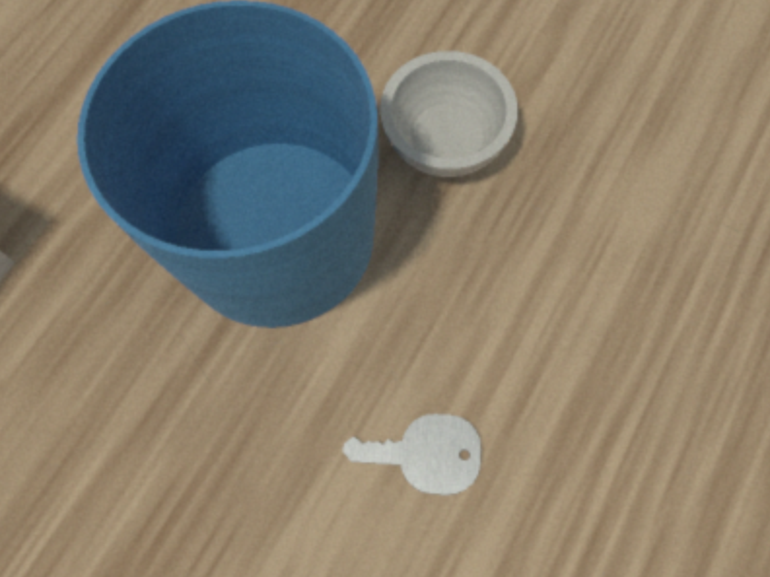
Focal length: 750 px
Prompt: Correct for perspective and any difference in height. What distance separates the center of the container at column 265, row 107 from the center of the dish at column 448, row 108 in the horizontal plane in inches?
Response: About 3.1 inches

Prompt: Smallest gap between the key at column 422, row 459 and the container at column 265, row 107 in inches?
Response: About 1.8 inches

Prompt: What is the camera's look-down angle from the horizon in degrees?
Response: About 68°

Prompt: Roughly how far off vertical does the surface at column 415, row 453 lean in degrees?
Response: About 90°

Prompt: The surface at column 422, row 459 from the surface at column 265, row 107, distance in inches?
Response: About 5.4 inches

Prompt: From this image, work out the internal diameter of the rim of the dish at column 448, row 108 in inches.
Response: About 1.7 inches

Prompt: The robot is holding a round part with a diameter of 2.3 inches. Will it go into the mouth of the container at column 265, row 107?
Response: Yes

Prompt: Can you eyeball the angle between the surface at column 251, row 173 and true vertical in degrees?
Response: About 90°

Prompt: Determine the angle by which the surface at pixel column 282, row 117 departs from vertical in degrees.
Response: About 5°

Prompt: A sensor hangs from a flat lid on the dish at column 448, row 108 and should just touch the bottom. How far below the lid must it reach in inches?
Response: About 0.7 inches

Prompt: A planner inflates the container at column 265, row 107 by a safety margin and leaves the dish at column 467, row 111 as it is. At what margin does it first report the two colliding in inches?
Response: About 0.6 inches

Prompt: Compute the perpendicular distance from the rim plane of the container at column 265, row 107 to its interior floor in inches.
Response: About 2.7 inches

